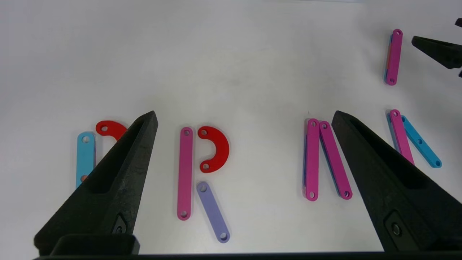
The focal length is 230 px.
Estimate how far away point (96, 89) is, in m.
0.335
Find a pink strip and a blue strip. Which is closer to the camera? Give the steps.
Pink strip: pixel (337, 169), depth ~ 37.2 cm
Blue strip: pixel (435, 163), depth ~ 41.6 cm
Depths: 37.2 < 41.6
Closer: pink strip
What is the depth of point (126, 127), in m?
0.330
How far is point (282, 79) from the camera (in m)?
0.402
